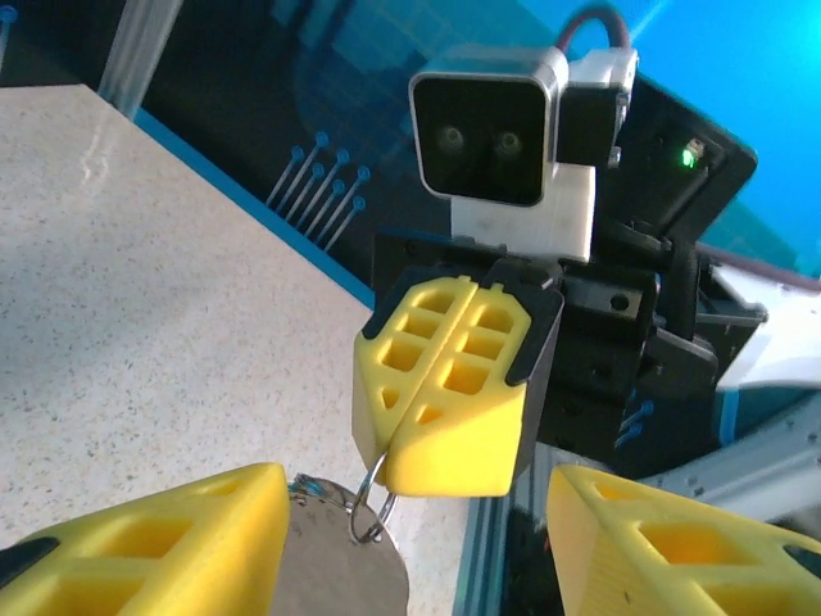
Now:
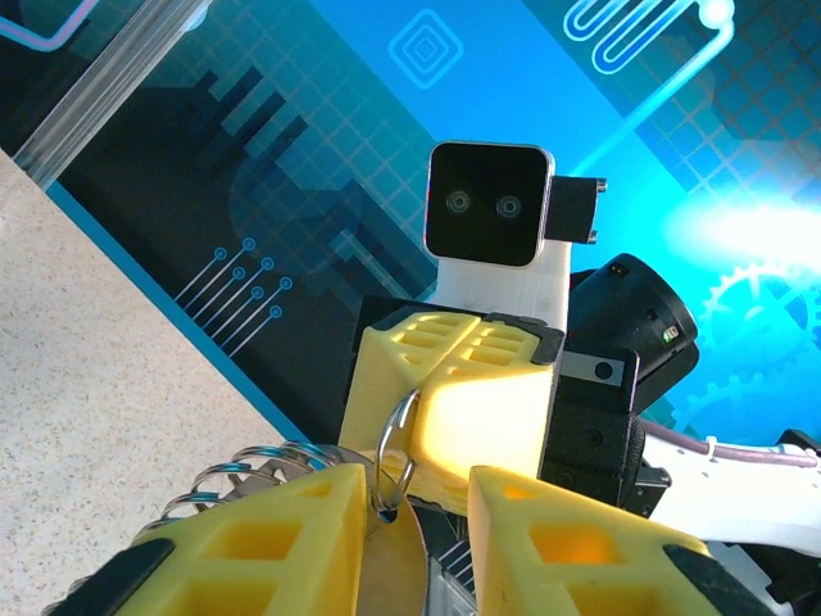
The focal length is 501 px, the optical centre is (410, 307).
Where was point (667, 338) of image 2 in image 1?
moved
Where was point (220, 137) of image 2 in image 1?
[273, 30]
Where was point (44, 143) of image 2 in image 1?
[119, 70]
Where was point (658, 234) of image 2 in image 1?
[785, 49]
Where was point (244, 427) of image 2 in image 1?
[346, 316]
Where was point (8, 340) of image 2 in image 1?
[134, 268]
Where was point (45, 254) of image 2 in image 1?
[146, 183]
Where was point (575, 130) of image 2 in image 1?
out of view
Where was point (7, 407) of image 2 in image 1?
[147, 325]
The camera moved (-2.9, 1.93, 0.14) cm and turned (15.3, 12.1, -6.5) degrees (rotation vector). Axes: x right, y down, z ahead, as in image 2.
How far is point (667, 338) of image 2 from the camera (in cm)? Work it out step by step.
Same point in image 1: it moved, so can't triangulate
Depth: about 23.0 cm
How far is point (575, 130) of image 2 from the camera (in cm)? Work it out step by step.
Same point in image 1: out of view, so can't triangulate
Depth: about 63.2 cm
